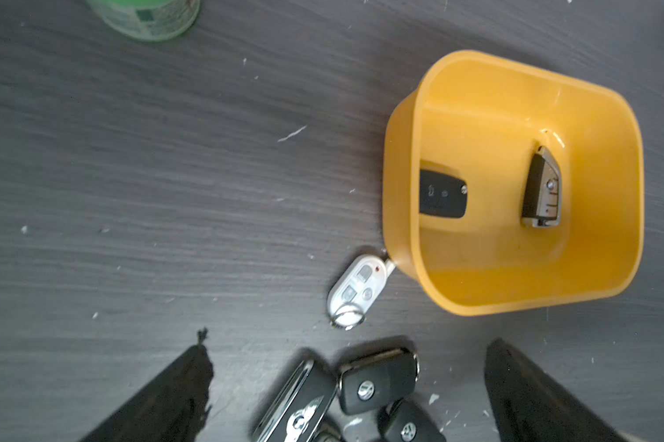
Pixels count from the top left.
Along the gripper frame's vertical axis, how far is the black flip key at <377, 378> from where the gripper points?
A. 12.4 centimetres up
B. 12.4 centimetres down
B
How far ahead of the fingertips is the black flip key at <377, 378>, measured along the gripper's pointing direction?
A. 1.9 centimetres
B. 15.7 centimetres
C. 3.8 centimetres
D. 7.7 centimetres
D
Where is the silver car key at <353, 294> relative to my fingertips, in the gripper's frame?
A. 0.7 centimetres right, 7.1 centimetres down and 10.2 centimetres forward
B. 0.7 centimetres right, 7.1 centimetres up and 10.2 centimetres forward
A
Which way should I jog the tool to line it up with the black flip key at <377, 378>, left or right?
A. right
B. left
A
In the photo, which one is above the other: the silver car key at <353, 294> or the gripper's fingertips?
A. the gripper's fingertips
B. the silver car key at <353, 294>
B
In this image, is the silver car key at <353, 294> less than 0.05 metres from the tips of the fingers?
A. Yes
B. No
B
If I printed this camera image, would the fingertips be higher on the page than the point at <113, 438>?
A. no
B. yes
B
